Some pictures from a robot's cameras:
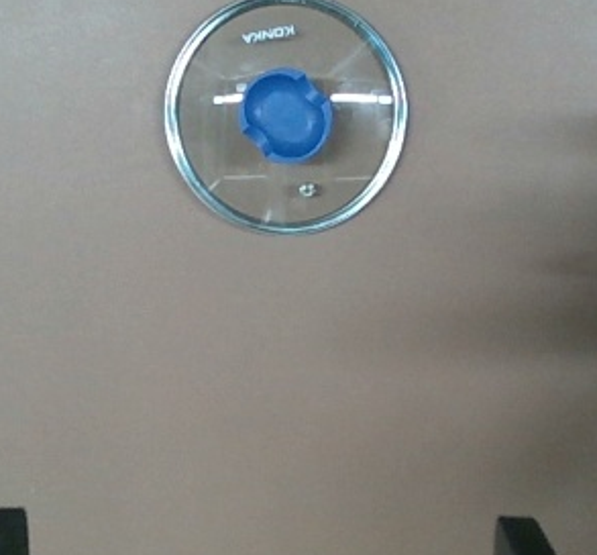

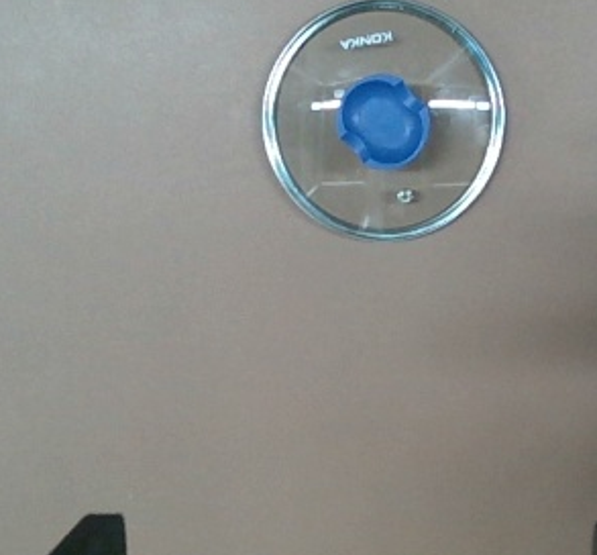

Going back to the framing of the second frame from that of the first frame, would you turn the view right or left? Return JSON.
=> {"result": "left"}
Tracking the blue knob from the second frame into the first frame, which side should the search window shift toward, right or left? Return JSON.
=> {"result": "left"}
